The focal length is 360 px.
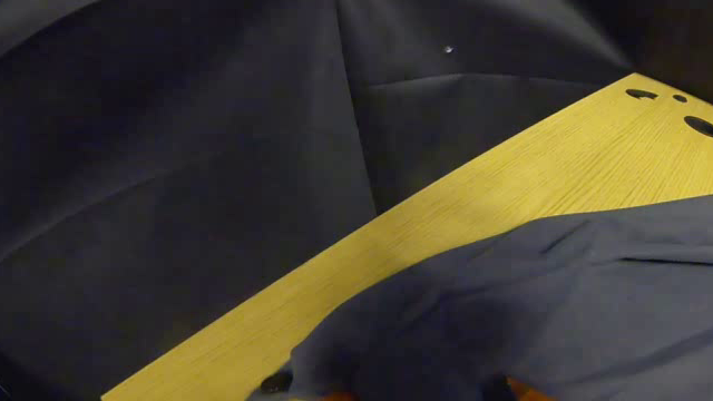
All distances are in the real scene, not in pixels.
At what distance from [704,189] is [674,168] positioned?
38mm

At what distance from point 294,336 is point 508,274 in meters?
0.12

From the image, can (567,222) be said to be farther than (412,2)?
No

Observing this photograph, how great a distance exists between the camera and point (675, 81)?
0.37m

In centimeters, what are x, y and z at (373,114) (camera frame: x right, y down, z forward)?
(2.3, -15.8, 56.1)

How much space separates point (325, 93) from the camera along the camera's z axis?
1.730 feet

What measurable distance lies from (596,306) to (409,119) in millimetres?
479

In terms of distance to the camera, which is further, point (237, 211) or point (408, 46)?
point (237, 211)

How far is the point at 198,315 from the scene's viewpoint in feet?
2.00

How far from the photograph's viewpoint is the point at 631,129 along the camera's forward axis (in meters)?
0.29

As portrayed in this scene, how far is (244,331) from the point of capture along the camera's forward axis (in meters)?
0.17

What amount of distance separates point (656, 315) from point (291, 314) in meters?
0.20

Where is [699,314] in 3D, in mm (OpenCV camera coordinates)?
(181, 66, 115)

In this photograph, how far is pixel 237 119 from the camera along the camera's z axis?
50.0 centimetres

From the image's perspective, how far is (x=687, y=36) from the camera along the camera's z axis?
282mm

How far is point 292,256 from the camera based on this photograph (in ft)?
2.09

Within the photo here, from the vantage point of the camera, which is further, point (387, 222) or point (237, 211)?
point (237, 211)

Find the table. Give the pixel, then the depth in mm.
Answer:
[574, 153], 267 mm
